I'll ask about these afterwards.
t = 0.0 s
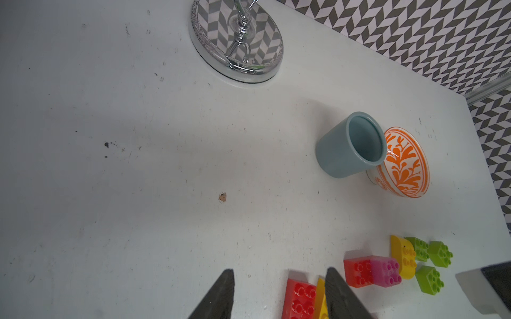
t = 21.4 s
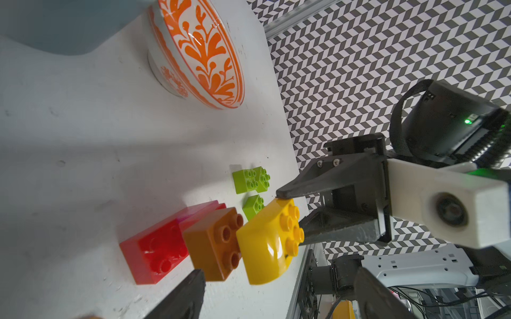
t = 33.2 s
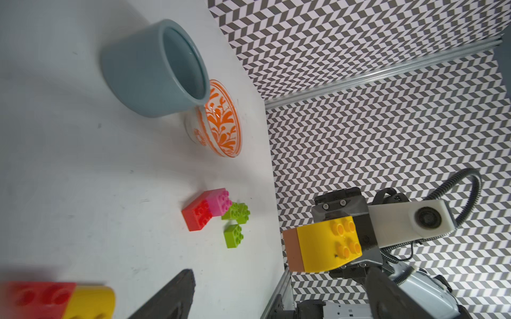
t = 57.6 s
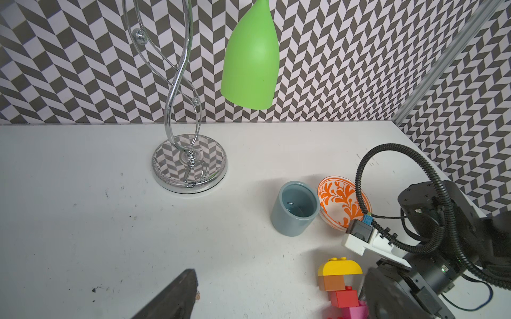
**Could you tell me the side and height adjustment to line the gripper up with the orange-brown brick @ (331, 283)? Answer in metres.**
Right 0.094 meters, down 0.187 meters

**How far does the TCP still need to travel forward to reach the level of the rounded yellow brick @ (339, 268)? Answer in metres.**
0.134 meters

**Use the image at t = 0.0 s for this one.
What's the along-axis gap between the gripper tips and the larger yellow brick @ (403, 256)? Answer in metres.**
0.143 meters

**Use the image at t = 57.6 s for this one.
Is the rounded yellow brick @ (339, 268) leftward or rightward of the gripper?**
Right

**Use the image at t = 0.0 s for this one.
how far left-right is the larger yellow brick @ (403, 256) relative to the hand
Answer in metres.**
Right 0.218 meters

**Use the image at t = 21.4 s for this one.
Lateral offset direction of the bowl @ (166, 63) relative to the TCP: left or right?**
Left

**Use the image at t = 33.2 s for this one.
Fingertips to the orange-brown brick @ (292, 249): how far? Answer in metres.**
0.054 meters

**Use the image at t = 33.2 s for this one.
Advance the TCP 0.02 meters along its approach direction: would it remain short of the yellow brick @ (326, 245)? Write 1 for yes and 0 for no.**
1

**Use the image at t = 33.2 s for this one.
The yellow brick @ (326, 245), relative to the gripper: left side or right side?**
Right

